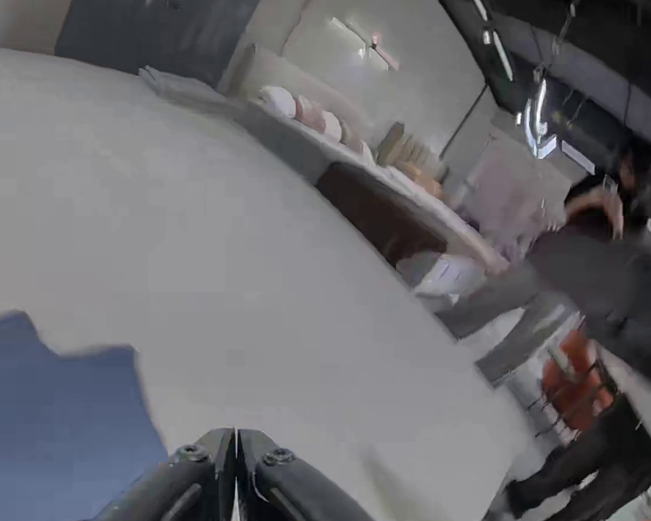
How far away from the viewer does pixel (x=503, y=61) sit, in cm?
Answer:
Approximately 424.0 centimetres.
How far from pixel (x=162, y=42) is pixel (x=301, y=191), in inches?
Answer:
Approximately 95.8 inches.
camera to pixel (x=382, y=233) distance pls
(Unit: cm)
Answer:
Approximately 169.7 centimetres.
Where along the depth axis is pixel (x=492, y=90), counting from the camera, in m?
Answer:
Approximately 5.243 metres.
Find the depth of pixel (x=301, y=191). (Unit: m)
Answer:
Approximately 0.760 metres.
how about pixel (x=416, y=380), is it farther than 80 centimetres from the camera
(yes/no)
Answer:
No.
